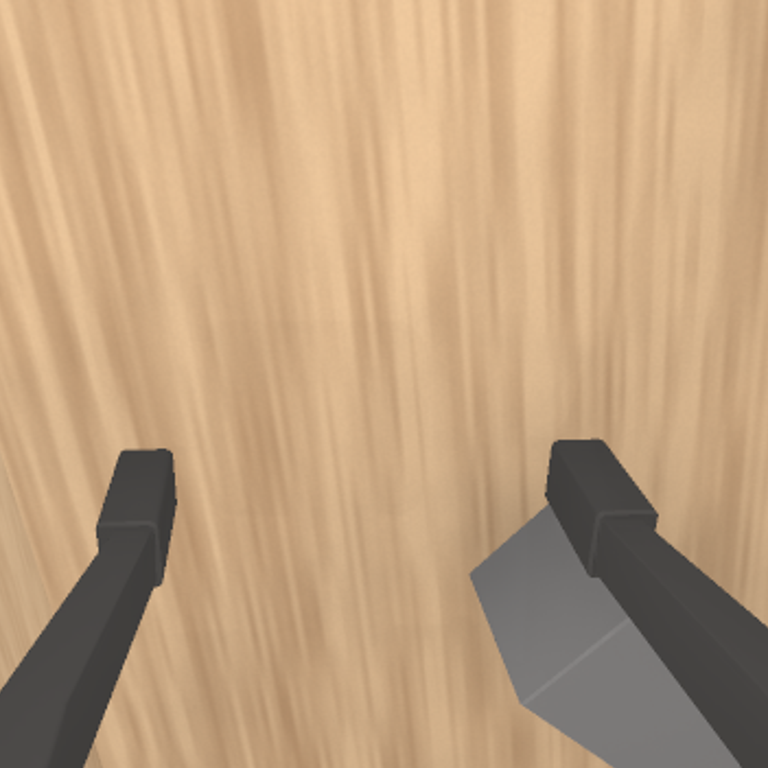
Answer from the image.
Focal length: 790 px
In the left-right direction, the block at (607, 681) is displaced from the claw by 43 millimeters to the right.
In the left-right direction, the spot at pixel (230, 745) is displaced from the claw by 26 millimeters to the left.
